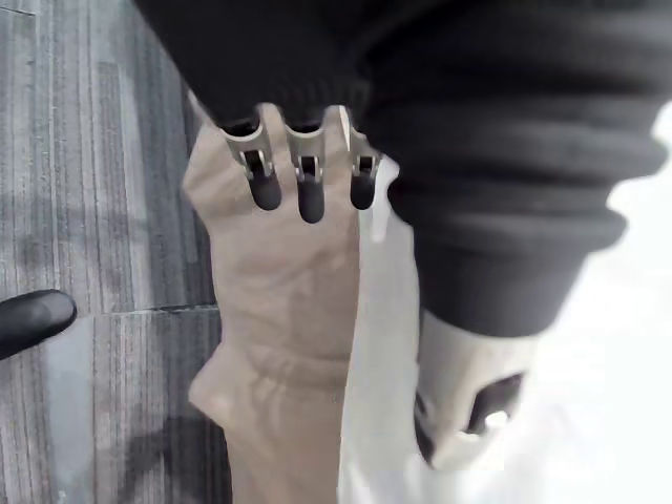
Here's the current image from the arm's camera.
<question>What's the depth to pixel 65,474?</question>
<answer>20.5 inches</answer>
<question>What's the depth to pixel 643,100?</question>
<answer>1.9 inches</answer>
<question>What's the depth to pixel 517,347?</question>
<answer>2.6 inches</answer>
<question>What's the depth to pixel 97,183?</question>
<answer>21.3 inches</answer>
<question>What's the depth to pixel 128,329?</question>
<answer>22.1 inches</answer>
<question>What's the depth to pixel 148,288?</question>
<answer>22.5 inches</answer>
